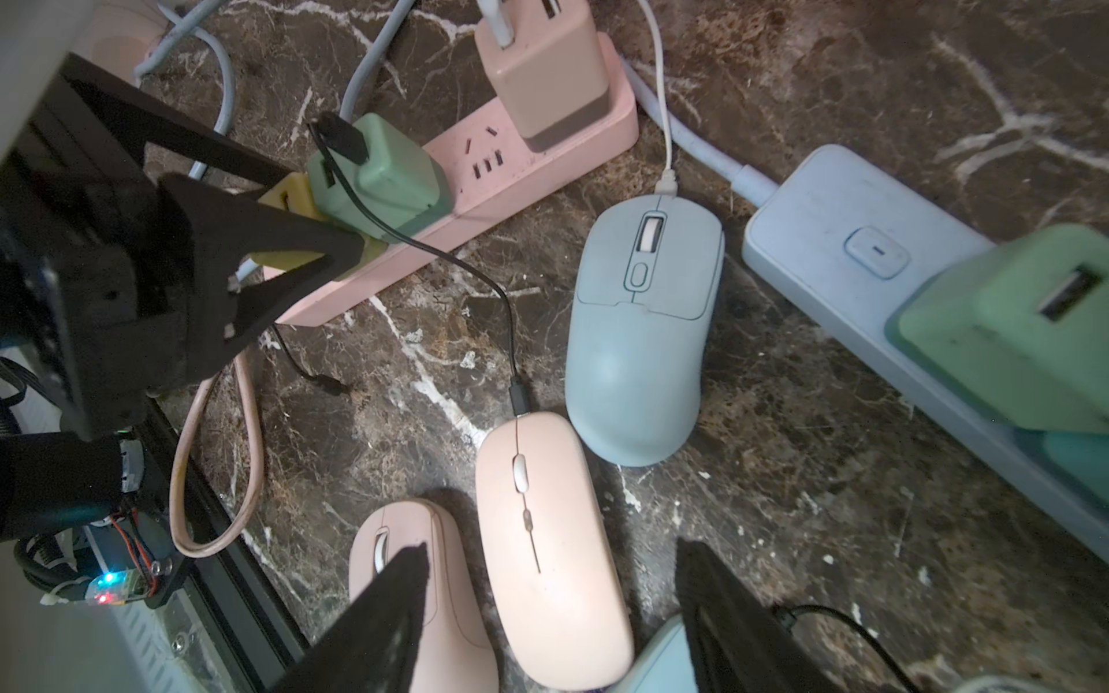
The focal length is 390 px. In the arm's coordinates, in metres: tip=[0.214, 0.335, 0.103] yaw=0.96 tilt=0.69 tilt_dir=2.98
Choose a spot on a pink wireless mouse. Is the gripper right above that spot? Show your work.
Pink wireless mouse: pixel (553, 539)
Spot straight below the gripper: (620, 490)
Gap right in the image: about -0.024 m
Gap up in the image: about -0.016 m
Image right, in the arm's axes = (cos(yaw), sin(yaw)) = (cos(0.96), sin(0.96)) = (0.574, 0.819)
Image up, in the arm's axes = (-sin(yaw), cos(yaw)) = (-0.819, 0.574)
Move = gap right * image right + gap up * image up = -0.024 * (0.574, 0.819) + (-0.016) * (-0.819, 0.574) = (-0.001, -0.029) m
Target = tip + move = (0.214, 0.335) + (-0.001, -0.029) = (0.213, 0.306) m
Length of the move = sqrt((-0.001)^2 + (-0.029)^2) = 0.029 m
Lined up (within 0.02 m)? 0.029 >= 0.02, so no
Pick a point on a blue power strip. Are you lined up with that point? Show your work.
Blue power strip: pixel (840, 252)
Spot straight below the gripper: (620, 490)
Gap right in the image: about 0.083 m
Gap up in the image: about 0.087 m
Image right, in the arm's axes = (cos(yaw), sin(yaw)) = (cos(0.96), sin(0.96)) = (0.574, 0.819)
Image up, in the arm's axes = (-sin(yaw), cos(yaw)) = (-0.819, 0.574)
Move = gap right * image right + gap up * image up = 0.083 * (0.574, 0.819) + 0.087 * (-0.819, 0.574) = (-0.024, 0.118) m
Target = tip + move = (0.214, 0.335) + (-0.024, 0.118) = (0.190, 0.453) m
Length of the move = sqrt((-0.024)^2 + 0.118^2) = 0.120 m
Lined up (within 0.02 m)? 0.120 >= 0.02, so no
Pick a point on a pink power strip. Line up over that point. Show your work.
Pink power strip: pixel (540, 161)
Spot straight below the gripper: (620, 490)
Gap right in the image: about -0.030 m
Gap up in the image: about 0.140 m
Image right, in the arm's axes = (cos(yaw), sin(yaw)) = (cos(0.96), sin(0.96)) = (0.574, 0.819)
Image up, in the arm's axes = (-sin(yaw), cos(yaw)) = (-0.819, 0.574)
Move = gap right * image right + gap up * image up = -0.030 * (0.574, 0.819) + 0.140 * (-0.819, 0.574) = (-0.132, 0.056) m
Target = tip + move = (0.214, 0.335) + (-0.132, 0.056) = (0.082, 0.391) m
Length of the move = sqrt((-0.132)^2 + 0.056^2) = 0.143 m
Lined up to begin with (within 0.02 m)? 0.143 >= 0.02, so no
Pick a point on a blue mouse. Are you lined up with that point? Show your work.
Blue mouse: pixel (646, 336)
Spot straight below the gripper: (620, 490)
Gap right in the image: about 0.017 m
Gap up in the image: about 0.061 m
Image right, in the arm's axes = (cos(yaw), sin(yaw)) = (cos(0.96), sin(0.96)) = (0.574, 0.819)
Image up, in the arm's axes = (-sin(yaw), cos(yaw)) = (-0.819, 0.574)
Move = gap right * image right + gap up * image up = 0.017 * (0.574, 0.819) + 0.061 * (-0.819, 0.574) = (-0.040, 0.049) m
Target = tip + move = (0.214, 0.335) + (-0.040, 0.049) = (0.174, 0.384) m
Length of the move = sqrt((-0.040)^2 + 0.049^2) = 0.063 m
Lined up (within 0.02 m)? 0.063 >= 0.02, so no
